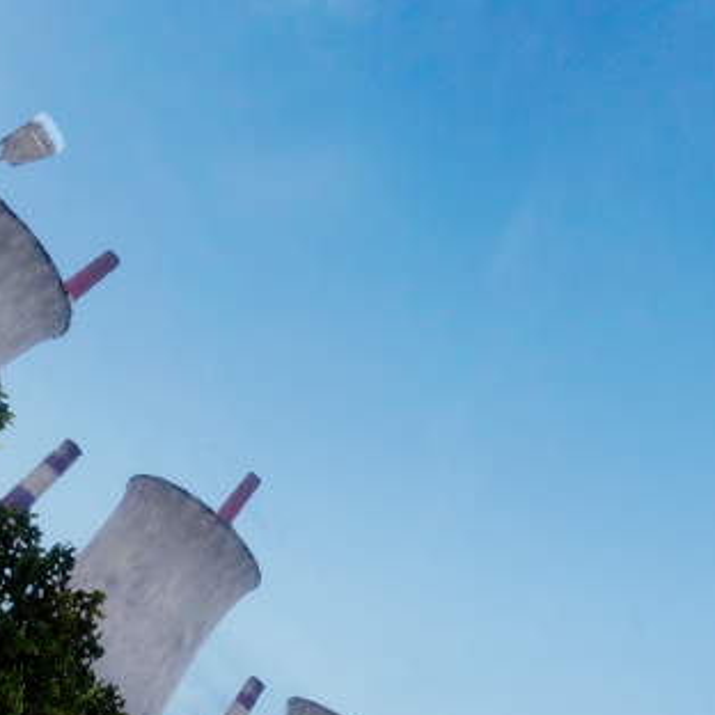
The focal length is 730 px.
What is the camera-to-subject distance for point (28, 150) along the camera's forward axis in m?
8.64

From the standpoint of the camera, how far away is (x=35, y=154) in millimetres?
8667

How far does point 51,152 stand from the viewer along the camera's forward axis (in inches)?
339

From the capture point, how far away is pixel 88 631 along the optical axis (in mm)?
17006
